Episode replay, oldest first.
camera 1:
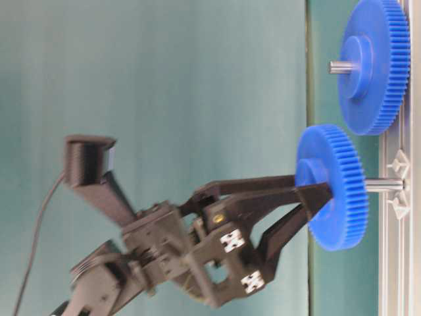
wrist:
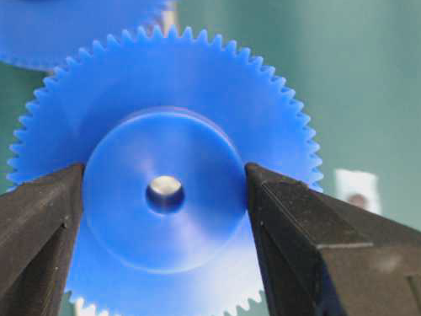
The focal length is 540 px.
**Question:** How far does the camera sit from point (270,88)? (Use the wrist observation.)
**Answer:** It's 17 centimetres away.

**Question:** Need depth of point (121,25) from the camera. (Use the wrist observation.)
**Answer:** Estimated at 22 centimetres.

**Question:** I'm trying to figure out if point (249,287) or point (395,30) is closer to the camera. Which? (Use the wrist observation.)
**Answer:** The closer one is point (249,287).

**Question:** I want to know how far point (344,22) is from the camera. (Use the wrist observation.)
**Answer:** About 27 centimetres from the camera.

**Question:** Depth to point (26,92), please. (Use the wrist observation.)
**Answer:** Somewhere near 28 centimetres.

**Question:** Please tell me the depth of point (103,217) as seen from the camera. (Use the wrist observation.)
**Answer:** Point (103,217) sits about 16 centimetres away.

